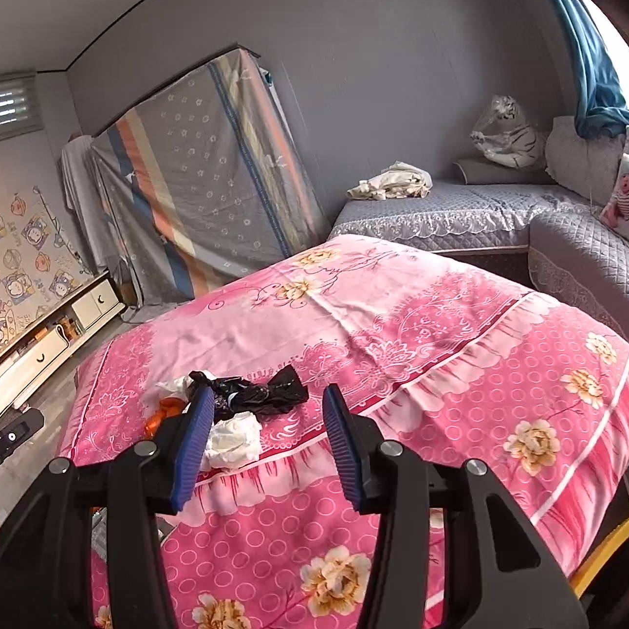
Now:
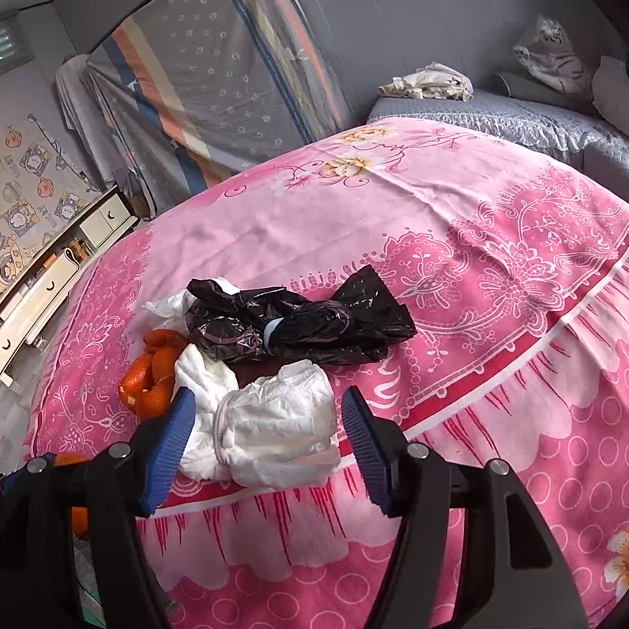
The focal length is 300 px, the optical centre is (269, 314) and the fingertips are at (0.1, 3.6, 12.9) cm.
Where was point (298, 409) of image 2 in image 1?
[240, 429]
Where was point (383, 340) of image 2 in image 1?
[284, 401]
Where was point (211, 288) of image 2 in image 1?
[201, 376]
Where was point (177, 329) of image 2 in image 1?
[181, 398]
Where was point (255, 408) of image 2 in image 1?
[221, 429]
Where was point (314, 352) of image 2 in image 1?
[251, 407]
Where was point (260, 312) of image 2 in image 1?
[226, 389]
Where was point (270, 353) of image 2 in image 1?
[231, 409]
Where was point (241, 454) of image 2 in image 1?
[214, 452]
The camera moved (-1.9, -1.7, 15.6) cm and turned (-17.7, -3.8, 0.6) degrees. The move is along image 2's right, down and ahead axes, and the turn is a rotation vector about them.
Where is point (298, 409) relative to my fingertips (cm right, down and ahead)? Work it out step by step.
Match in image 1: (240, 429)
Lens distortion: too large to triangulate
Depth by eye ≈ 11.6 cm
Right of the camera = (x − centre x) × depth ÷ focal length = (298 − 269) × 11.6 ÷ 300 = 1.1 cm
Down from the camera = (y − centre y) × depth ÷ focal length = (409 − 314) × 11.6 ÷ 300 = 3.7 cm
From the fingertips = (right, down, depth) − fingertips = (1.1, 3.7, 11.6) − (0.1, 3.6, 12.9) = (1.0, 0.1, -1.3) cm
Would closing now pinch that exact spot? yes
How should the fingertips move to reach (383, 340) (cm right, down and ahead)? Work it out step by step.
Match in image 1: (284, 401)
Lens distortion: too large to triangulate
Depth by eye ≈ 13.8 cm
Right of the camera ≈ 5.5 cm
Down from the camera ≈ 1.2 cm
From the fingertips = (right, down, depth) − fingertips = (5.5, 1.2, 13.8) − (0.1, 3.6, 12.9) = (5.4, -2.4, 0.9) cm
Would closing now pinch that exact spot? no
